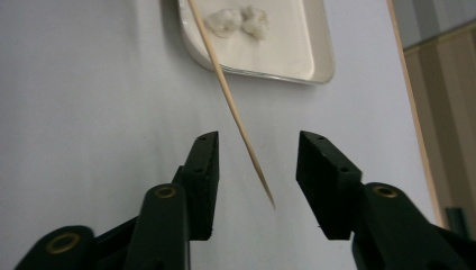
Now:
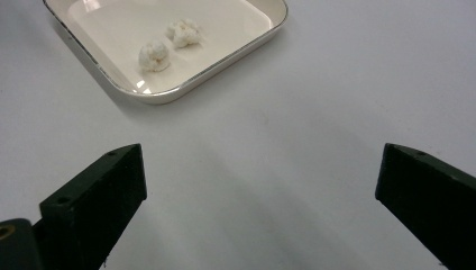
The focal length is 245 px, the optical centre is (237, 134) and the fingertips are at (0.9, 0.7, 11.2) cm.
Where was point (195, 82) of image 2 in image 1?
[239, 74]
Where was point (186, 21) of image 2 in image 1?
[266, 16]
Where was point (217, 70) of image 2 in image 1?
[258, 76]
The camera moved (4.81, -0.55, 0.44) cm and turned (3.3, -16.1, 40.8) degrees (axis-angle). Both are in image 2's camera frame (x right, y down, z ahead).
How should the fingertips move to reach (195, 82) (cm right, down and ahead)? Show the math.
In image 1: (239, 74)
Lens distortion: small
Corrected for the turn = (239, 74) rotated by (-3.3, 16.1, -40.8) degrees = (267, 76)
Shift in x = 267 - 195 = 72 px
Pixels from centre = 267 - 237 = 30 px
Depth = (focal length * move right - pixels from centre * move ahead) / shift = (245 * 4.81 - 30 * 0.44) / 72 = (1178.45 - 13.2) / 72 = 1165.25 / 72 = 16.2 cm
Right of the camera = (x - centre x) * depth / focal length = (195 - 237) * 16.2 / 245 = -2.8 cm
Down from the camera = (y - centre y) * depth / focal length = (82 - 134) * 16.2 / 245 = -3.4 cm
From the fingertips = (right, down, depth) - fingertips = (-2.8, -3.4, 16.2) - (0.9, 0.7, 11.2) = (-3.7, -4.1, 5.0) cm
If I closed now, would that point be between the fingertips? no
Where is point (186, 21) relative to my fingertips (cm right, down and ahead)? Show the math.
In image 1: (266, 16)
Lens distortion: small
Corrected for the turn = (266, 16) rotated by (-3.3, 16.1, -40.8) degrees = (250, 16)
Shift in x = 250 - 186 = 64 px
Pixels from centre = 250 - 237 = 13 px
Depth = (focal length * move right - pixels from centre * move ahead) / shift = (245 * 4.81 - 13 * 0.44) / 64 = (1178.45 - 5.72) / 64 = 1172.73 / 64 = 18.3 cm
Right of the camera = (x - centre x) * depth / focal length = (186 - 237) * 18.3 / 245 = -3.8 cm
Down from the camera = (y - centre y) * depth / focal length = (21 - 134) * 18.3 / 245 = -8.4 cm
From the fingertips = (right, down, depth) - fingertips = (-3.8, -8.4, 18.3) - (0.9, 0.7, 11.2) = (-4.7, -9.1, 7.1) cm
If I closed now, would that point be between the fingertips? no
